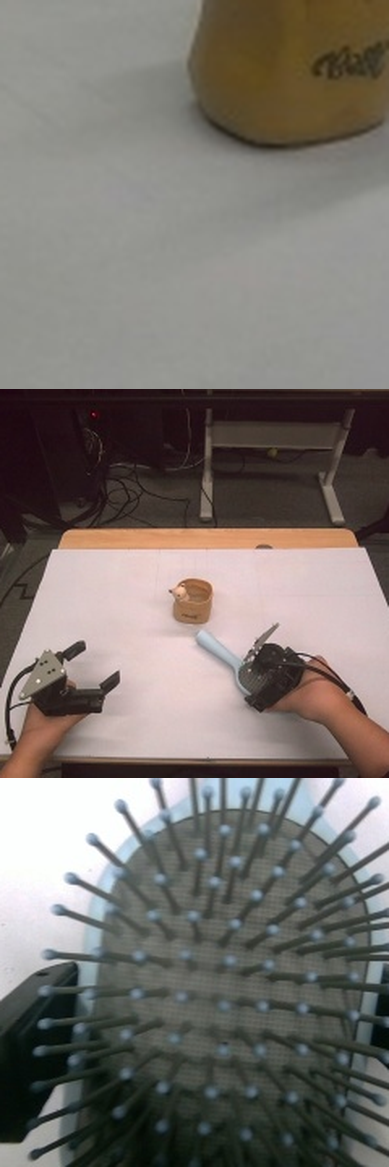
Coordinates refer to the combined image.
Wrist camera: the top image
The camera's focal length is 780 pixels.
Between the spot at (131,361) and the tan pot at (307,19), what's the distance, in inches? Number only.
7.6
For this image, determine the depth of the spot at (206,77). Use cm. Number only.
40.8
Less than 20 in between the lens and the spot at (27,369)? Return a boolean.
True
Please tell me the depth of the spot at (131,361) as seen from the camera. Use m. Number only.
0.268
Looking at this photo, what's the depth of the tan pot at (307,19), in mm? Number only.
376
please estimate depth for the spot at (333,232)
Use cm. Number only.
33.7
